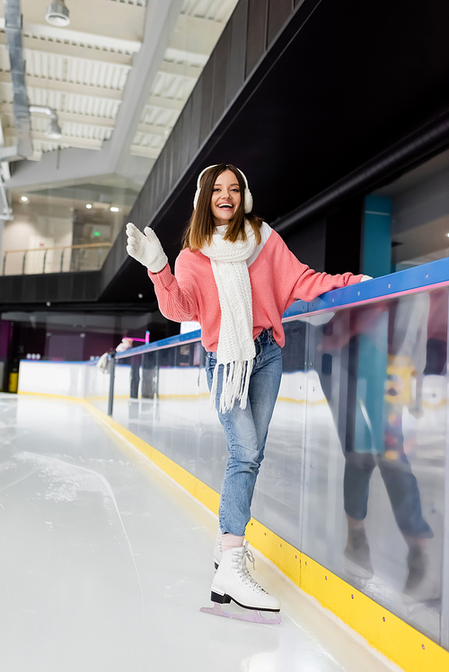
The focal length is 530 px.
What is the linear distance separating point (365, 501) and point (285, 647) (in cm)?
42

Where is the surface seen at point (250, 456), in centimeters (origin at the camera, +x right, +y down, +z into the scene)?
(8, 36, 158)

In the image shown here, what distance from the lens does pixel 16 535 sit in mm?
2234

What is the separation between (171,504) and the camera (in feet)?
9.70

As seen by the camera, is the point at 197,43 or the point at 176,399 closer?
the point at 176,399

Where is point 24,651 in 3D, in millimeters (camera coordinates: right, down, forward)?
(-472, 747, 1251)

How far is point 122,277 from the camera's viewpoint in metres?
11.5

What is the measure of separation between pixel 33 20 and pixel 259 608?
907 centimetres

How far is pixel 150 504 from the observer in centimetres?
292

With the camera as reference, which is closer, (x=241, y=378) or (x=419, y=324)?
(x=419, y=324)

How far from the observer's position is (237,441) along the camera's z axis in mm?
1597

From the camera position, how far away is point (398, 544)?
1.31 metres

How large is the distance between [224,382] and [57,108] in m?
11.9

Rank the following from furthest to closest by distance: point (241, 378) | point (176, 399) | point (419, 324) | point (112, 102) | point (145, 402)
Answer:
point (112, 102)
point (145, 402)
point (176, 399)
point (241, 378)
point (419, 324)

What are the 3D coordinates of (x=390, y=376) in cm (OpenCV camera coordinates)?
(44, 11, 139)

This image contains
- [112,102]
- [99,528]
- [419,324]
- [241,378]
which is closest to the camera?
[419,324]

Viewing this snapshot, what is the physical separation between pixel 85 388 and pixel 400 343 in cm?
1192

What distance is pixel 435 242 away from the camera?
4.71 metres

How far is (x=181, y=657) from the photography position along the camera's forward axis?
125cm

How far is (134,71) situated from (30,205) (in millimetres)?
8270

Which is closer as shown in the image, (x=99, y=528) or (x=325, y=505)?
(x=325, y=505)

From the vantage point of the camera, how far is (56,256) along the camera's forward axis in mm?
15586

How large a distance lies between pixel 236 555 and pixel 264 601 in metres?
0.14
